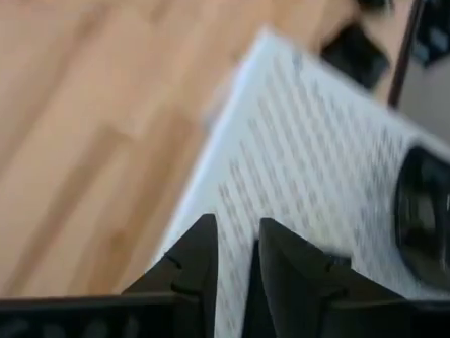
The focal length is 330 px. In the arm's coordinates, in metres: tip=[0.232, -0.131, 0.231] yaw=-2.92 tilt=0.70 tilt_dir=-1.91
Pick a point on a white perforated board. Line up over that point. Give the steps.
White perforated board: at (298, 164)
Going straight down, the gripper lands at: (127, 244)
Gap right in the image ≈ 0.079 m
Gap up in the image ≈ 0.047 m
Image right, in the arm's axes = (cos(yaw), sin(yaw)) = (cos(-2.92), sin(-2.92)) = (-0.976, -0.220)
Image up, in the arm's axes = (-sin(yaw), cos(yaw)) = (0.220, -0.976)
Move = gap right × image right + gap up × image up = 0.079 × (-0.976, -0.220) + 0.047 × (0.220, -0.976) = (-0.067, -0.063) m
New position = tip + move = (0.232, -0.131) + (-0.067, -0.063) = (0.165, -0.194) m
Length of the move = √((-0.067)² + (-0.063)²) = 0.092 m
Already lined up (within 0.02 m)? 0.092 ≥ 0.02, so no
